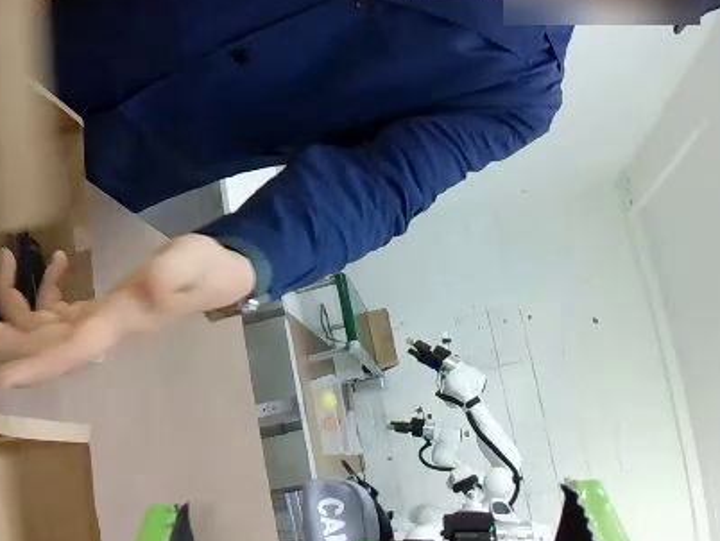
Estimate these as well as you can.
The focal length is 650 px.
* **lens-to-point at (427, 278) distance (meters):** 3.7
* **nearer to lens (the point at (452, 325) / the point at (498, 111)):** point at (498, 111)
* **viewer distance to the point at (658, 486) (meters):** 3.0
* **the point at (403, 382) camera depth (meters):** 3.4
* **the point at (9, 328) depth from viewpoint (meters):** 0.4
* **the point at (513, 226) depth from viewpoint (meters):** 3.8
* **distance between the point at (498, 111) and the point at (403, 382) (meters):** 2.8
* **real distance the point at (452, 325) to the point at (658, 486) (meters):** 1.4
